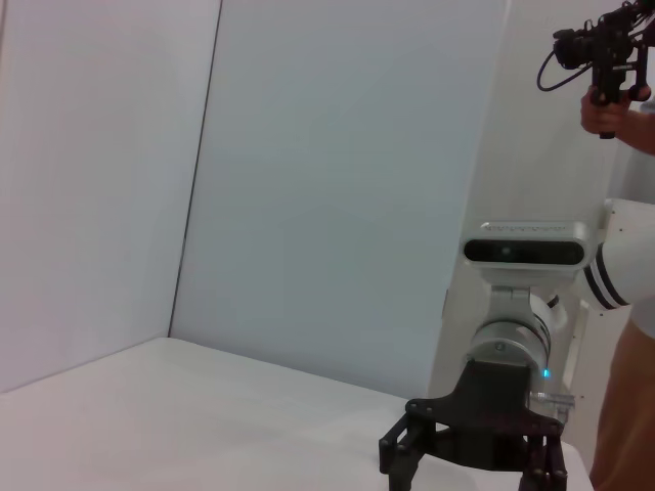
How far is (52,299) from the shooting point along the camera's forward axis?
0.646m

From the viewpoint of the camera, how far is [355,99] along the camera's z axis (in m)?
0.851

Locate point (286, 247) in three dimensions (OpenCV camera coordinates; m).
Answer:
(-0.049, -0.002, 0.874)

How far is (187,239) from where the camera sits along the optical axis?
902mm

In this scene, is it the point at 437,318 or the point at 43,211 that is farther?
the point at 437,318

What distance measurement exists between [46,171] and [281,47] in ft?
1.295

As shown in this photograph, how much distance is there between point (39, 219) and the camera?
23.74 inches

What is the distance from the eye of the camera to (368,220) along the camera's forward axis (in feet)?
2.803

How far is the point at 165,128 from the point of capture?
79.1 cm

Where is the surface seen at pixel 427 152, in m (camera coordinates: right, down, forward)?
(0.143, -0.129, 0.840)

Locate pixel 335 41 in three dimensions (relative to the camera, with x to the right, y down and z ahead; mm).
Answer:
(20, -282, 852)

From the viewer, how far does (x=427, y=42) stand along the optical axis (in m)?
0.833

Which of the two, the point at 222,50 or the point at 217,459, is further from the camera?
the point at 222,50

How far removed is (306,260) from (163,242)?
0.643 feet

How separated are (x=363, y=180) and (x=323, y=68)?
164 mm

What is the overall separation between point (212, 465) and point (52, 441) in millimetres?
138

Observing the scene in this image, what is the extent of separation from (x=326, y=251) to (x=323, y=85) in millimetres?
228

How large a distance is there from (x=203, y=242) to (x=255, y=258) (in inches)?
3.18

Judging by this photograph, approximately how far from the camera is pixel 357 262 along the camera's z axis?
33.81 inches

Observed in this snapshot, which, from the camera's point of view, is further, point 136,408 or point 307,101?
point 307,101

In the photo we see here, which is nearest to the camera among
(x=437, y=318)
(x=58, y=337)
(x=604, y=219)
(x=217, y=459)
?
(x=217, y=459)

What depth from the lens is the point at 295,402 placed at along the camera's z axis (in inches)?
29.33

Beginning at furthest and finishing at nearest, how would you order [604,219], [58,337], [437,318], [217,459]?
[604,219], [437,318], [58,337], [217,459]
